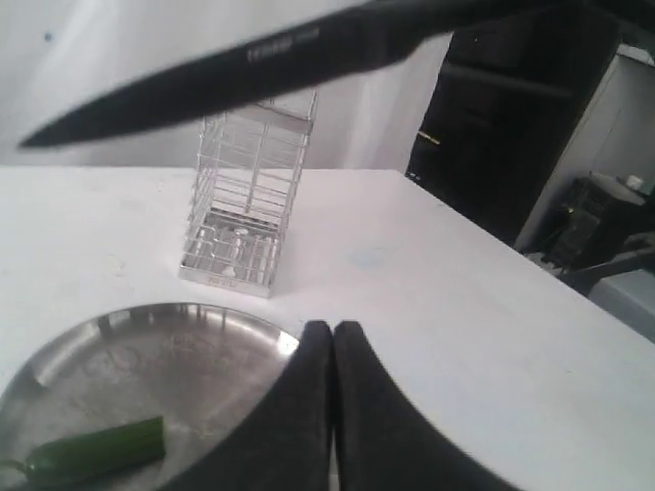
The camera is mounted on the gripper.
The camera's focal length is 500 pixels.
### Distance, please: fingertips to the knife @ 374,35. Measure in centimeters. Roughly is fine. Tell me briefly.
The knife @ 374,35 is 12 centimetres away.

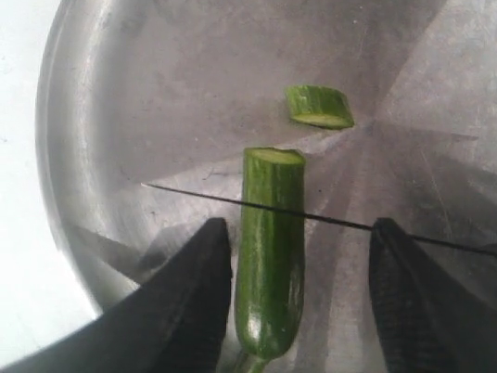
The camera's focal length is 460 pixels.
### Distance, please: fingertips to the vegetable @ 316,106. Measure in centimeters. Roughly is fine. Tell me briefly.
The vegetable @ 316,106 is 7 centimetres away.

